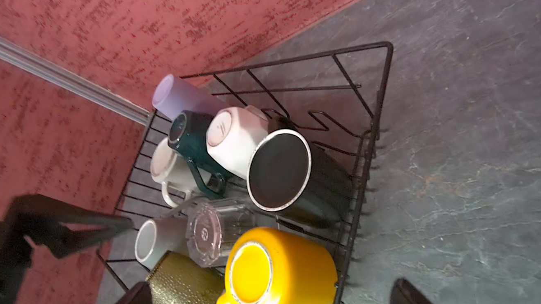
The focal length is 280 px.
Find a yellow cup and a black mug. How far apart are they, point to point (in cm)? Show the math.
Yellow cup: pixel (281, 275), depth ≈ 23.3 cm
Black mug: pixel (300, 186), depth ≈ 25.2 cm
Difference in the image plane ≈ 7.0 cm
Depth difference = 25.2 - 23.3 = 1.9 cm
Total distance = sqrt(difference in the image plane^2 + depth difference^2) = sqrt(7.0^2 + 1.9^2) = 7.3 cm
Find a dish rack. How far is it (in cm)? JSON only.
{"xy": [141, 201], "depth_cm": 70.4}
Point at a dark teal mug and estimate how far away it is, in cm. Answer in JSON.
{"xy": [191, 123], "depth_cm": 39.7}
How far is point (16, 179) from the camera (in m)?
0.656
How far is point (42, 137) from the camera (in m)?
0.712
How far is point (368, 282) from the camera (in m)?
0.301
